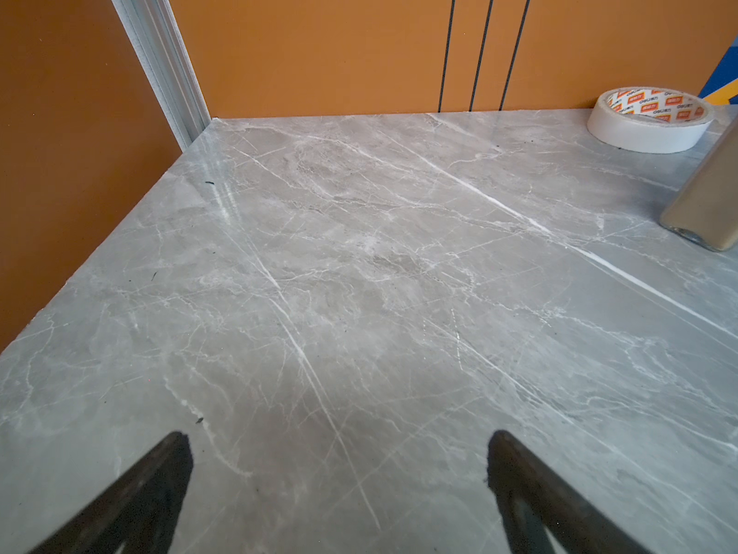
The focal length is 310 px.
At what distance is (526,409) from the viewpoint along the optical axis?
6.86 inches

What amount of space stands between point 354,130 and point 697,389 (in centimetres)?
36.0

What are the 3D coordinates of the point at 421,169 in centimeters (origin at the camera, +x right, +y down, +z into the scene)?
(5.2, -10.4, 32.4)

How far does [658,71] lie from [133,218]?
1.884 ft

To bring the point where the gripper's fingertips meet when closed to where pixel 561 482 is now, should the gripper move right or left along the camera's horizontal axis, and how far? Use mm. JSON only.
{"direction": "right", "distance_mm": 55}

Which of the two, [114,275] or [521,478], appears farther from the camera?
[114,275]

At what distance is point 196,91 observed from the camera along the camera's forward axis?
15.54 inches

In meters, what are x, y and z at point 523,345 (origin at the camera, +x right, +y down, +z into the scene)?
(0.091, 0.038, 0.198)

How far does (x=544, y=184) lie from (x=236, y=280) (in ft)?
0.928

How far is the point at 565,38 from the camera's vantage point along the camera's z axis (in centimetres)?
34.8

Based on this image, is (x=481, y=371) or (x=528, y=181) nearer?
(x=481, y=371)

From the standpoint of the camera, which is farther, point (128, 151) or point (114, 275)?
point (128, 151)

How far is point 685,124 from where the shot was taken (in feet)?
1.017

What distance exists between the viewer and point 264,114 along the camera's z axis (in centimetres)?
42.2

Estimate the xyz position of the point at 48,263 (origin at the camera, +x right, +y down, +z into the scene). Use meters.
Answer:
(-0.273, -0.011, 0.238)

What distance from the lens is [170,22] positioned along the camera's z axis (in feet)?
1.123

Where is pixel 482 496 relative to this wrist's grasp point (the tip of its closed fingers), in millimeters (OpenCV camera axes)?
(61, 45, 55)

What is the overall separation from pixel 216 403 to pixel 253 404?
2.3 cm

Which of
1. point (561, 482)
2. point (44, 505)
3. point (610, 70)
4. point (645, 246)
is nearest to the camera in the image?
point (561, 482)

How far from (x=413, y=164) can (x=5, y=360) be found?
0.368 metres

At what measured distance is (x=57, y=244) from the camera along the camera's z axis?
0.245 metres

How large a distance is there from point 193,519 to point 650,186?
400mm

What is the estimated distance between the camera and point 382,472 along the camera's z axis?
0.155m

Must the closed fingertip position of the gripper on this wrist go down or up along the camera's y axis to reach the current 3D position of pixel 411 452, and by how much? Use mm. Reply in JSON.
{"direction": "down", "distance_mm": 33}

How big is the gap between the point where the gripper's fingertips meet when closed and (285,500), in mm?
80

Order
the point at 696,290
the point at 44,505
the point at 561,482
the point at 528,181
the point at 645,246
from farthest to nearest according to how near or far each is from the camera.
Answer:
1. the point at 528,181
2. the point at 645,246
3. the point at 696,290
4. the point at 44,505
5. the point at 561,482

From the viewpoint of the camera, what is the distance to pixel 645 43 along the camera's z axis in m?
0.349
